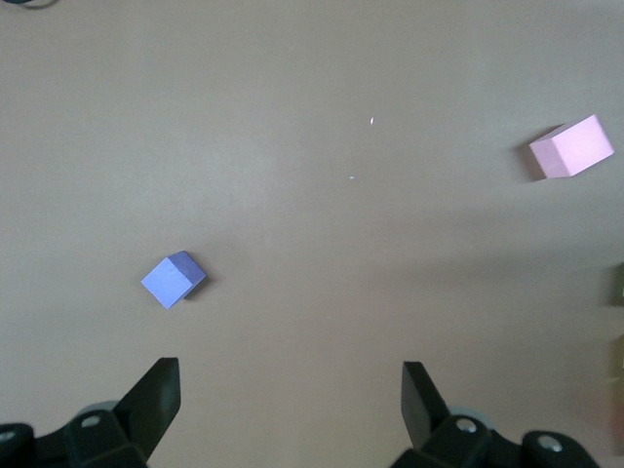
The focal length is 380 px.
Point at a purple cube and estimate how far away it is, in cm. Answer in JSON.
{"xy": [176, 275], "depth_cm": 56.9}
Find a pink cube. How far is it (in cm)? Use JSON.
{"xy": [577, 145], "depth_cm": 50.8}
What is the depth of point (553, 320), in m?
0.597
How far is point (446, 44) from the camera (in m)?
0.561
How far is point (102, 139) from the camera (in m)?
0.614
